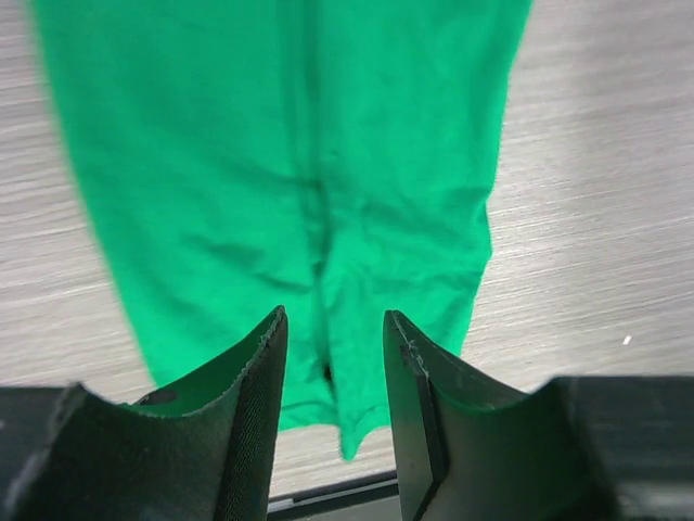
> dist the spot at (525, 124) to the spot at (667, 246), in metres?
0.160
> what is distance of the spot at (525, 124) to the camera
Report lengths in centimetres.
24.0
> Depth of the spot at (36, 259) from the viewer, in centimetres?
22.3
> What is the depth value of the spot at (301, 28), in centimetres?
19.5
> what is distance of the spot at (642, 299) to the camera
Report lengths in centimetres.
32.4
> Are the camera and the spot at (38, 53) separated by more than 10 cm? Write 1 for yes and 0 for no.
1
